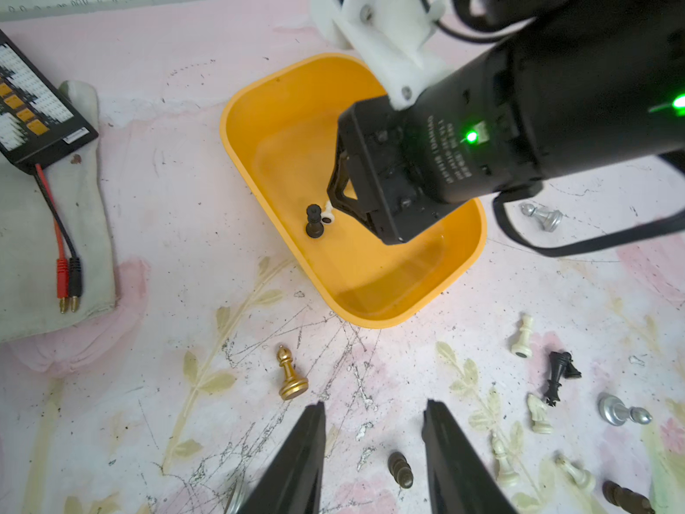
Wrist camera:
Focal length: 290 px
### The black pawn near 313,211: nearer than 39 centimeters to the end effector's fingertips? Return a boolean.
true

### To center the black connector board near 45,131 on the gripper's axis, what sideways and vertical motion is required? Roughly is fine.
left: 30 centimeters, then up: 6 centimeters

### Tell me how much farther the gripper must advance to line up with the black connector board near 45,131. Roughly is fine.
23 centimeters

